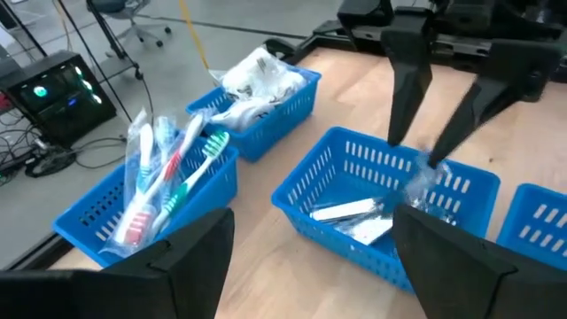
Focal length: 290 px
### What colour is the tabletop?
The tabletop is a light wood brown.

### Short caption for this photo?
Robot gripper sorting items among baskets

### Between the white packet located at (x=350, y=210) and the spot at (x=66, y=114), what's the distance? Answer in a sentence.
It comes to 232 cm.

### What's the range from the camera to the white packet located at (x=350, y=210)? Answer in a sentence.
I'd say 28 cm.

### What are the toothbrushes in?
A clear bag in the left basket

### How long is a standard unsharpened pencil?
About 19 cm

